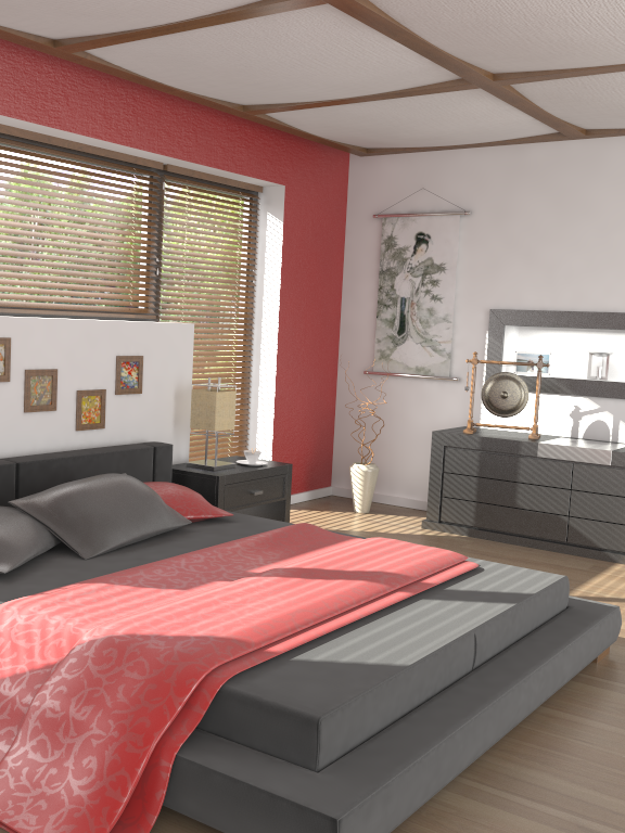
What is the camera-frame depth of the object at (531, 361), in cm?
615.2
